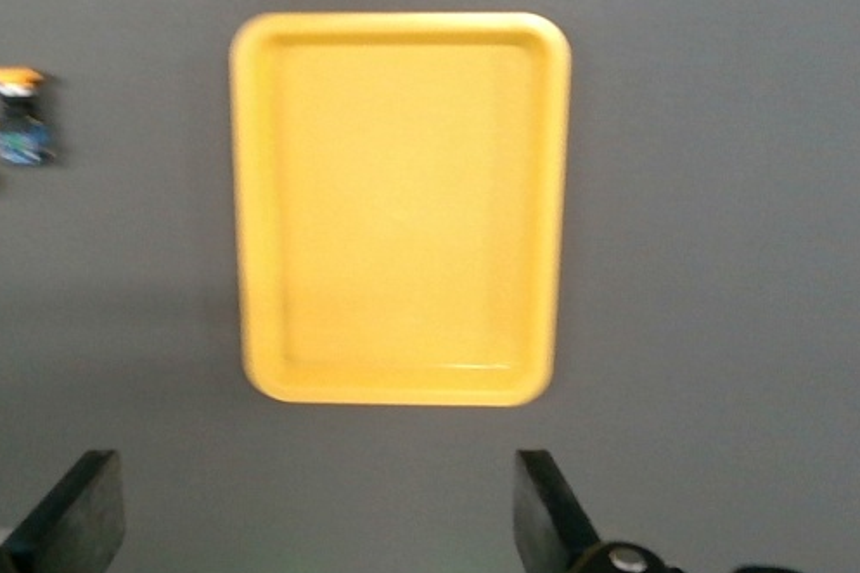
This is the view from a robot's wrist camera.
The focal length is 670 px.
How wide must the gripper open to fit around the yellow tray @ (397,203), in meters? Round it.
0.27 meters
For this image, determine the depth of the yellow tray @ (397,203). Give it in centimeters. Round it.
58 centimeters
